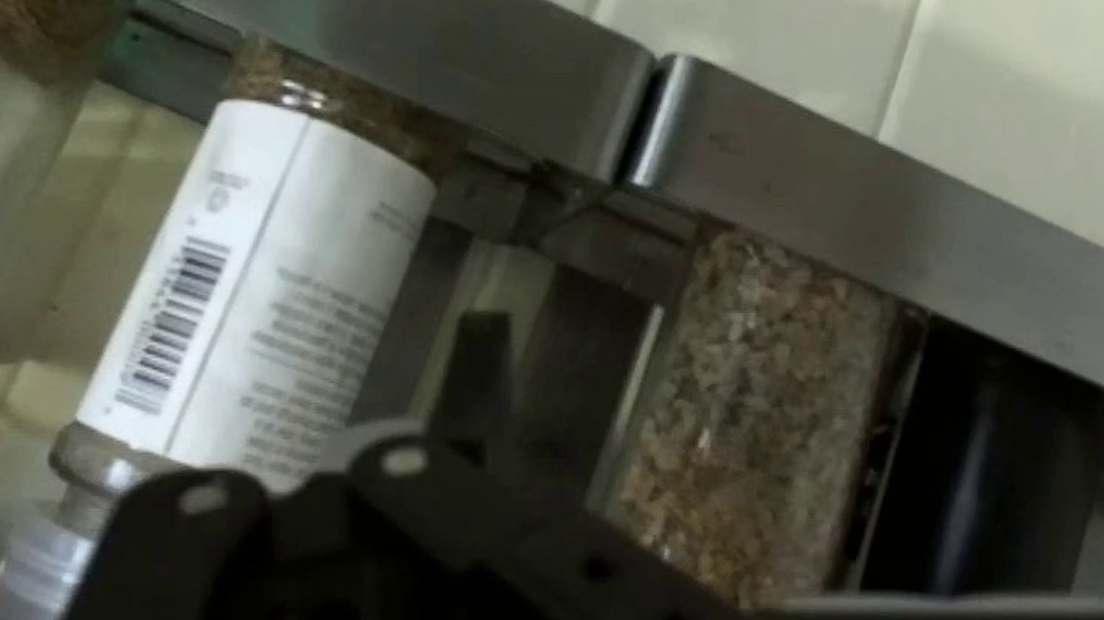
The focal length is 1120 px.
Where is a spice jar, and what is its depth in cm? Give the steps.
Pixel: (741, 456)
Edges: (646, 381), (860, 464)
Size in the image = √((860 − 646)² + (464 − 381)²) = 230 px
Real size ≈ 4.0 cm
Depth = focal length × real size / size in the image = 1120 × 4.0 / 230 = 19.5 cm
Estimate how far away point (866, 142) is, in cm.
19.4
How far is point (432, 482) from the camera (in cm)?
11.2
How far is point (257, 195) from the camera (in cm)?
17.7
